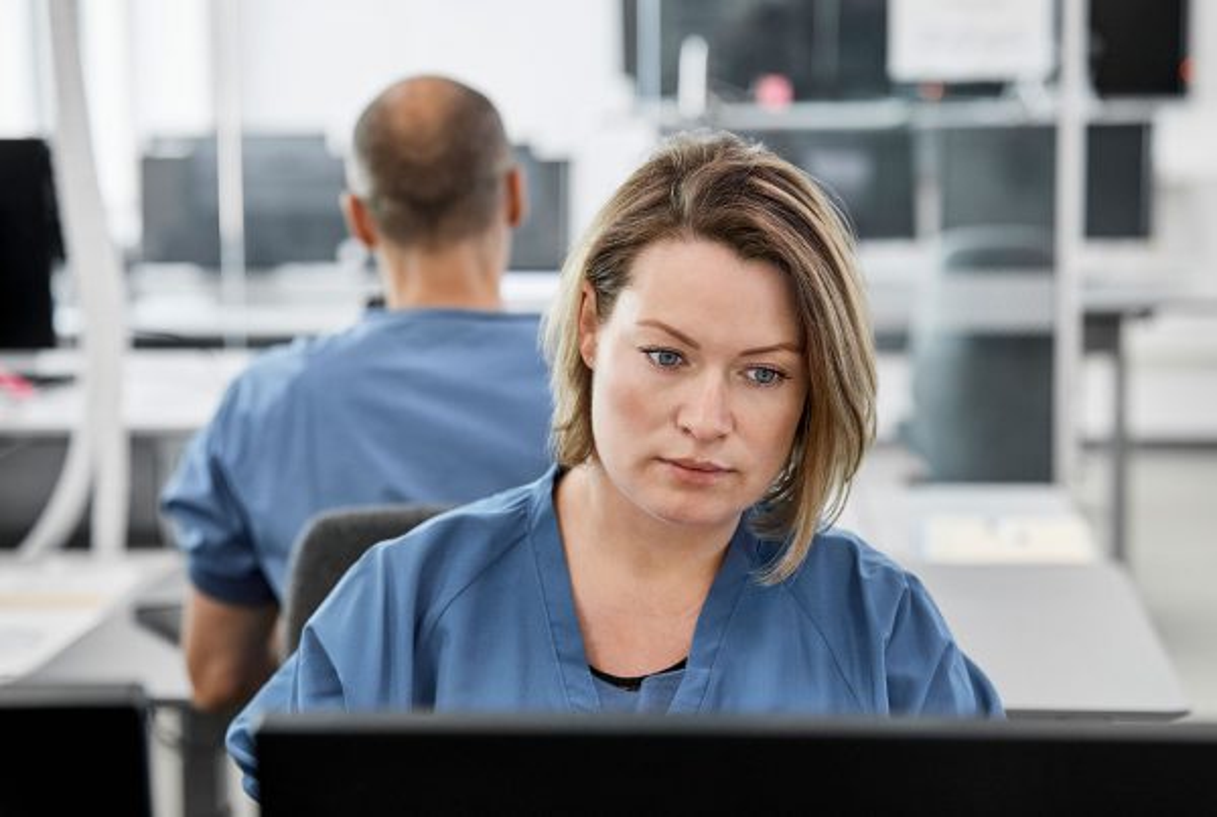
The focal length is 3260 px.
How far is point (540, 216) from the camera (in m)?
7.439
